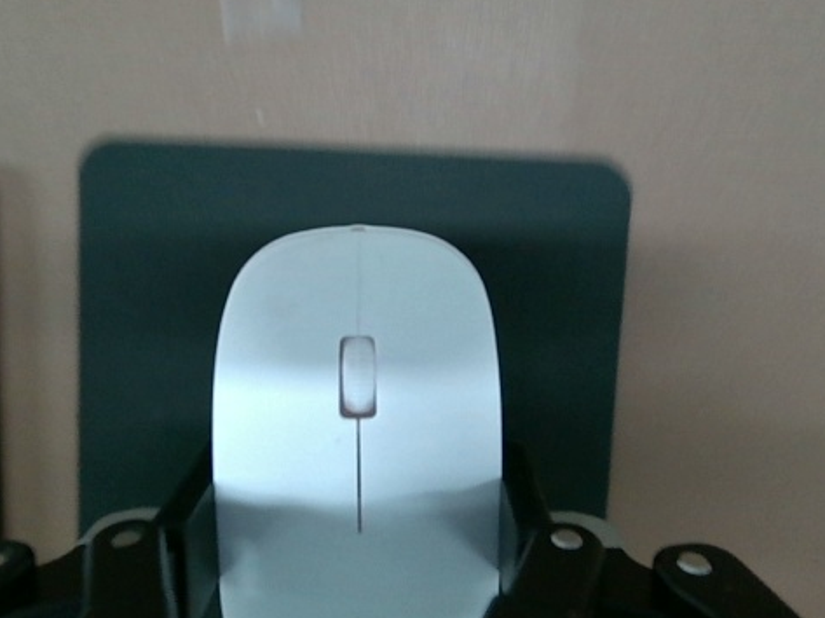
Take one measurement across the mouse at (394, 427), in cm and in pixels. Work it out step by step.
Actual span ≈ 6.0 cm
Endpoints: (211, 427), (501, 427)
Span in pixels = 501 - 211 = 290 px
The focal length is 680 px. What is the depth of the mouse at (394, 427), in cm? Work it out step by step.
Distance from the camera = focal length * actual span / span in pixels = 680 * 6.0 / 290 = 14.1 cm
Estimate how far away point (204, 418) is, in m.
0.20
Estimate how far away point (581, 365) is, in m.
0.20
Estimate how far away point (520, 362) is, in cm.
19.8
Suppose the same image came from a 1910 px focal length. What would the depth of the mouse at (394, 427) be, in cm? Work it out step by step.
Distance from the camera = focal length * actual span / span in pixels = 1910 * 6.0 / 290 = 39.5 cm
